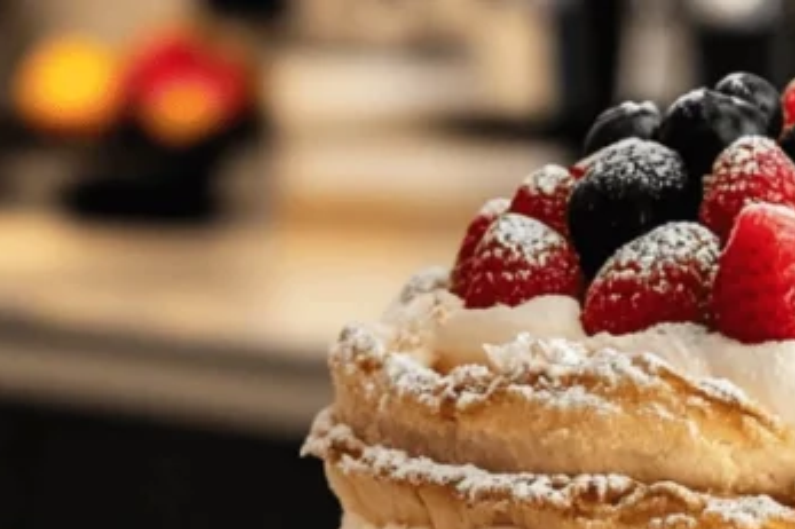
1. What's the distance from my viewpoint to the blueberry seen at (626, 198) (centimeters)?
about 99.9 centimeters
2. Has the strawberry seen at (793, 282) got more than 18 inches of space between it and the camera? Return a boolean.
true
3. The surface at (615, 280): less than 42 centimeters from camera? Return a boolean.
false
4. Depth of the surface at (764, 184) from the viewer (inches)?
about 39.0 inches
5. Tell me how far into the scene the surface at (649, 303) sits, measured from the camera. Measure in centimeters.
about 98.5 centimeters
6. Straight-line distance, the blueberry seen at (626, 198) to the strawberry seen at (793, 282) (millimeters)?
about 54 millimeters
